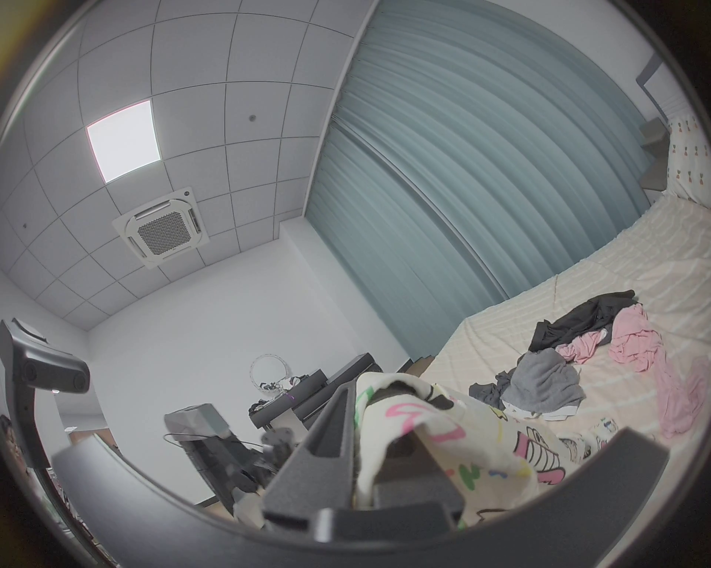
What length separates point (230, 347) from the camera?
2.190 metres

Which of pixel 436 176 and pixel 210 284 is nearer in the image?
pixel 436 176

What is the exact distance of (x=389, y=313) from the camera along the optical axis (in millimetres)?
2544

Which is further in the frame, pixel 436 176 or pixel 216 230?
pixel 216 230

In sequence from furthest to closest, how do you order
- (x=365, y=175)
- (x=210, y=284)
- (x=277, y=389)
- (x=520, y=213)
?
(x=210, y=284)
(x=277, y=389)
(x=365, y=175)
(x=520, y=213)

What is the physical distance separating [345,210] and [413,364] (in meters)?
2.276

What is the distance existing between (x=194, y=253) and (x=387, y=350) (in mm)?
3013

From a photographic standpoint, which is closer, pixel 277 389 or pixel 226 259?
pixel 277 389

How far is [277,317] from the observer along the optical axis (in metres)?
2.606

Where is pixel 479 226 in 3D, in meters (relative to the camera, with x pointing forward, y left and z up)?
(1.266, -0.946, 0.437)

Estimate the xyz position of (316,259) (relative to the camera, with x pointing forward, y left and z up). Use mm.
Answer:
(2800, 573, 371)

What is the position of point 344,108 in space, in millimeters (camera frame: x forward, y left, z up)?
(1582, 108, 1862)

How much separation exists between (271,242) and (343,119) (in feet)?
7.274

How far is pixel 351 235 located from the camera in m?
2.435

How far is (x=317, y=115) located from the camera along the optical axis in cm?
167.2

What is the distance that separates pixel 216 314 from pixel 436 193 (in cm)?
297.3

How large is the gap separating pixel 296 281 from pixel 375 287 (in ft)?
4.177

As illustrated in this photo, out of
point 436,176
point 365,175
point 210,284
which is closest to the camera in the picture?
point 436,176

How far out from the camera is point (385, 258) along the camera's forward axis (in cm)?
217.4

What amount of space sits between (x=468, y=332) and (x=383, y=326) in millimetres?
1604

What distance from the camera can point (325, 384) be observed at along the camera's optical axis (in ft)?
6.942

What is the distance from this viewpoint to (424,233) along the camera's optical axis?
166.1 cm

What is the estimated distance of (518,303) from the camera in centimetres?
92.0
